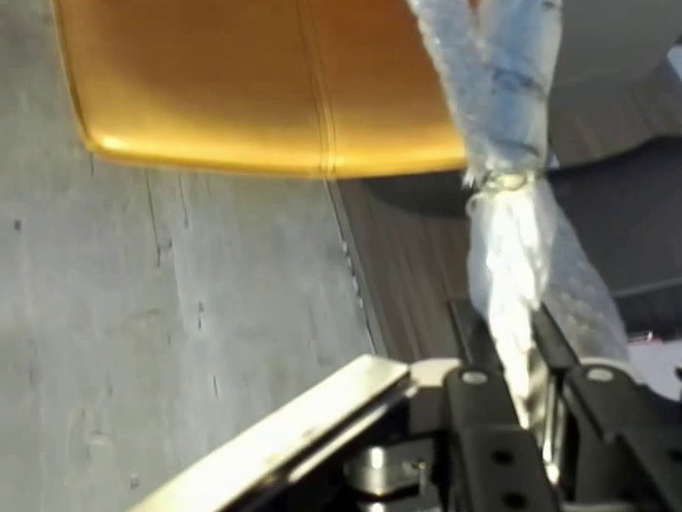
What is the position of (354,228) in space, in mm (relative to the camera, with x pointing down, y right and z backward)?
(-23, 12, -610)

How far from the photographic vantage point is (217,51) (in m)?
0.521

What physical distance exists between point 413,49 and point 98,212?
0.279 metres

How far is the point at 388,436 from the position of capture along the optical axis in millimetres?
124

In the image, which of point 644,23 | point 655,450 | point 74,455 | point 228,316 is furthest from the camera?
point 644,23

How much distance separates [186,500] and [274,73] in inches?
18.25

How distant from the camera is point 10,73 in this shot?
602mm

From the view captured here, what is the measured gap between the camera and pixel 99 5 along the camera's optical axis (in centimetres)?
50.6

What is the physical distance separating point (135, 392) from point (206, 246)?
129 mm

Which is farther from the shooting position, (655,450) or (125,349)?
(125,349)

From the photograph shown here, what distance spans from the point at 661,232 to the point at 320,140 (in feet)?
3.248

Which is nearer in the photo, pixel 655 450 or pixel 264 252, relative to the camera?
pixel 655 450

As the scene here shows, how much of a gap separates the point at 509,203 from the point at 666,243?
127.6cm

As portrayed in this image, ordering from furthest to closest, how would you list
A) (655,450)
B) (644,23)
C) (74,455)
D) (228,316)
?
(644,23) → (228,316) → (74,455) → (655,450)

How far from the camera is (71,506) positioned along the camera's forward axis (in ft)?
1.486

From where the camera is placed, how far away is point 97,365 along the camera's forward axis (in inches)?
19.69

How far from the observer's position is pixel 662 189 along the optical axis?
51.89 inches

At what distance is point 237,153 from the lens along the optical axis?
50.4 centimetres

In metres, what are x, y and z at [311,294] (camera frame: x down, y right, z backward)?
(0.031, -0.023, -0.564)

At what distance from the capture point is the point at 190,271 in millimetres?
553

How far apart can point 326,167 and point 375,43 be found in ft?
0.379

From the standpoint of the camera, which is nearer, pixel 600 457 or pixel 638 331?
pixel 600 457

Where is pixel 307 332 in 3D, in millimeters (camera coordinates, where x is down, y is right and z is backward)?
(59, -26, -547)
